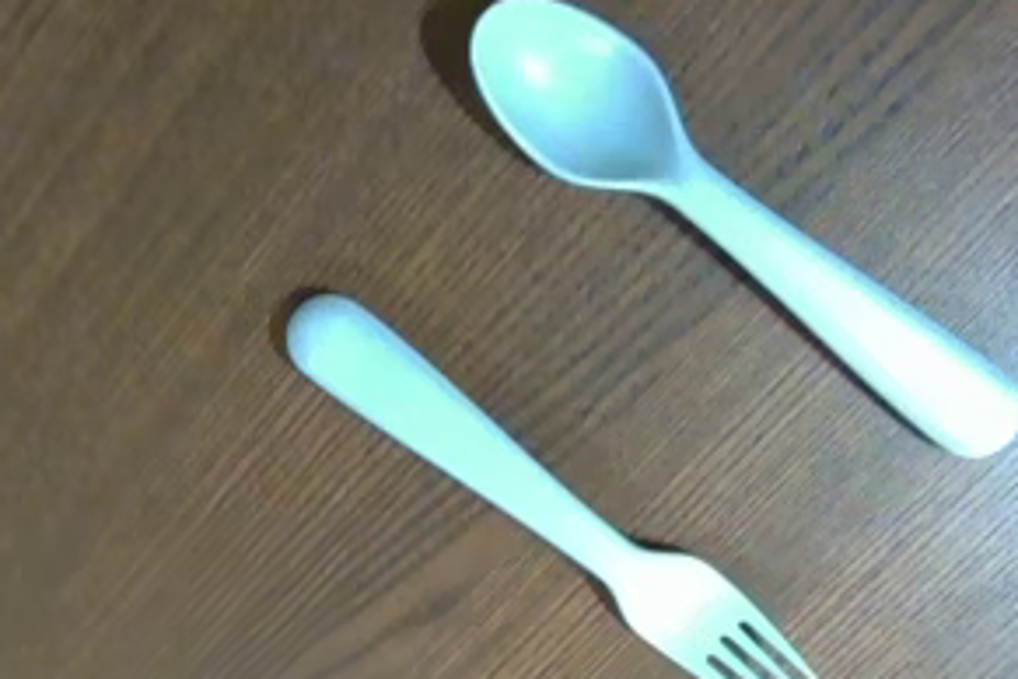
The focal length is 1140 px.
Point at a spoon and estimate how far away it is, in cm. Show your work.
Position in the image: (571, 82)
Opposite edges: (488, 16), (981, 456)
Apparent span = √((981 - 488)² + (456 - 16)²) = 661 px
True span ≈ 15.8 cm
Depth = focal length · true span / apparent span = 1140 · 15.8 / 661 = 27.2 cm
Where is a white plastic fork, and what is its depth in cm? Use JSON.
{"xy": [680, 600], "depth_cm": 29.2}
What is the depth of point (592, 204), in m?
0.28
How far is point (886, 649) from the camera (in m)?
0.30
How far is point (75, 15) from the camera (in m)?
0.28
